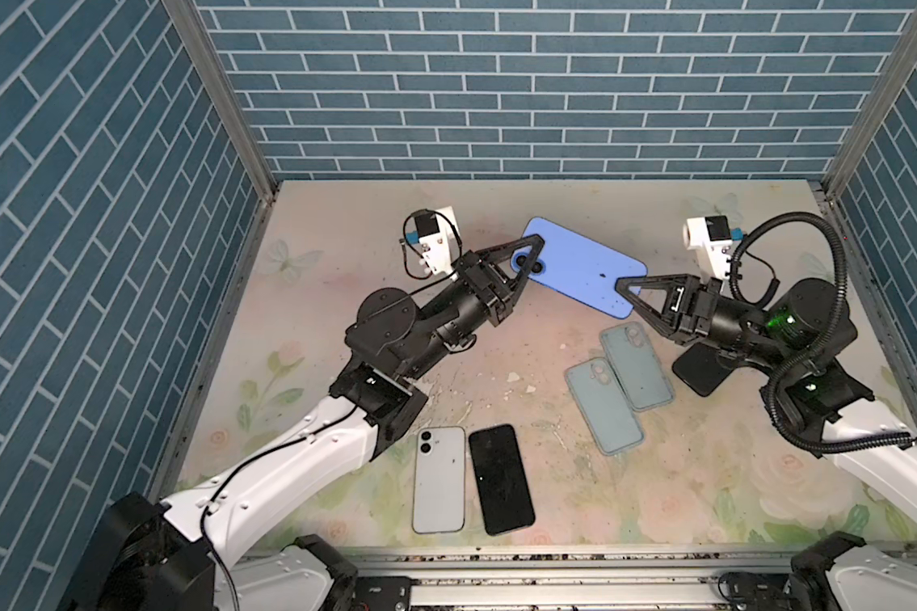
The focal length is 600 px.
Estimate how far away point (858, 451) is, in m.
0.532
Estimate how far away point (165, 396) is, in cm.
93.6
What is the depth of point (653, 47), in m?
1.030
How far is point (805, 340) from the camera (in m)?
0.561
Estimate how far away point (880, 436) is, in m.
0.537
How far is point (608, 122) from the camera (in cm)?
115.1
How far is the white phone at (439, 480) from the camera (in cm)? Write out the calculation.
Opposite edges: (439, 423), (439, 536)
Physical span ≈ 15.3 cm
Span in pixels = 536 − 423 = 113 px
Distance = focal length × physical span ÷ span in pixels = 600 × 15.3 ÷ 113 = 81.2 cm
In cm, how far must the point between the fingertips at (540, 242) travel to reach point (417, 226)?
14.0
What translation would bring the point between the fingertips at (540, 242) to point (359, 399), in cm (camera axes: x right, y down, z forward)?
-17.9, 15.4, -9.7
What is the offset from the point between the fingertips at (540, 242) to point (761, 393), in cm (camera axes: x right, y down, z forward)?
22.5, 15.5, -7.1
